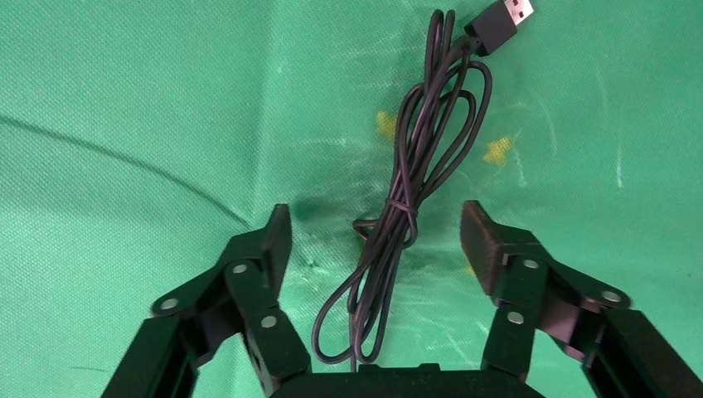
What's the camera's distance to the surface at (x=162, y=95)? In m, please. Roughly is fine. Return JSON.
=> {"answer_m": 0.14}
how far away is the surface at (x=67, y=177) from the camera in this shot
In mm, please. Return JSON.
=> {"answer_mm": 147}
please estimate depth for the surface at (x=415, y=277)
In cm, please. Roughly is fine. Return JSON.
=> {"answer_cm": 18}
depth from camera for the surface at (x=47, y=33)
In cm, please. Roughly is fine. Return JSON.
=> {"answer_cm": 13}
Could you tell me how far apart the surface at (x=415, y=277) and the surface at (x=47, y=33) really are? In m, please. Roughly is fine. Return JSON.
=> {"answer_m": 0.18}
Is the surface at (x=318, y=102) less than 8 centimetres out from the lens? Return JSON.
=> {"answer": false}
